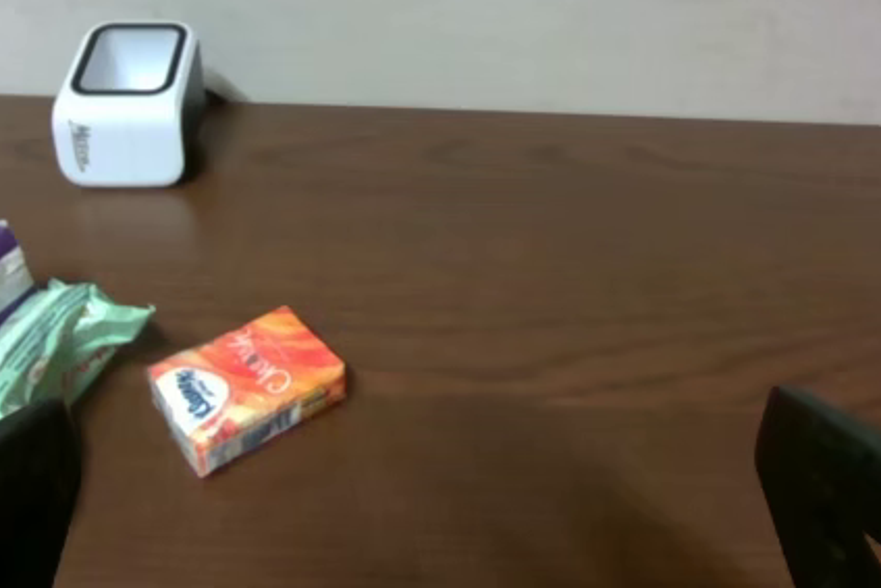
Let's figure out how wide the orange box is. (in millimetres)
72 mm
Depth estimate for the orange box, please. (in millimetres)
286 mm
